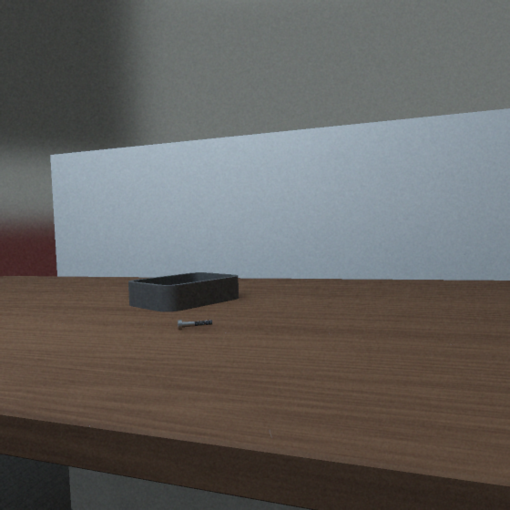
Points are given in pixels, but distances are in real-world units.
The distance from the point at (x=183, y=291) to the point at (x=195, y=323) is 123 millimeters.
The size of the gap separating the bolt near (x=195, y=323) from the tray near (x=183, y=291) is 108 millimeters.
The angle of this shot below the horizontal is 4 deg.
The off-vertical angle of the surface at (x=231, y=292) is 0 deg.
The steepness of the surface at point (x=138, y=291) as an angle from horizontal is 90 deg.
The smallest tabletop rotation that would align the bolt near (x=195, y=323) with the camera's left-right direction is 13 deg.
